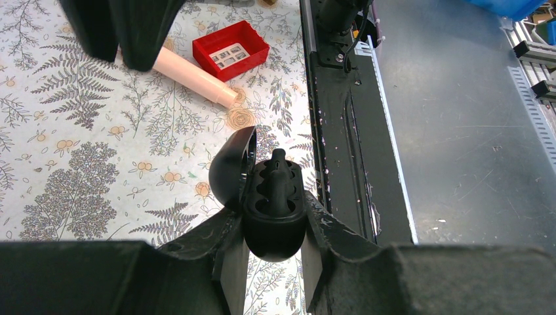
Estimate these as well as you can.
Q1. what is distance of point (428, 69) to the camera
Measure in cm.
A1. Roughly 55.0 cm from the viewpoint.

Q2. How far is point (543, 88) to point (123, 34) in cm?
A2. Roughly 79.2 cm in a straight line.

Q3. Give me the range from the camera to point (263, 210). Measure in cm.
A3. 10.2 cm from the camera.

Q4. Estimate the extra distance from the camera to point (137, 107) compared with point (67, 14). Measure in cm.
A4. That's about 27.7 cm.

Q5. Say which is nearer to the lens: point (123, 34) or point (407, 274).
A5. Point (407, 274), it seems.

Q6. From where this photo was taken, how far away is point (543, 88) in cm?
A6. That's 59.0 cm.

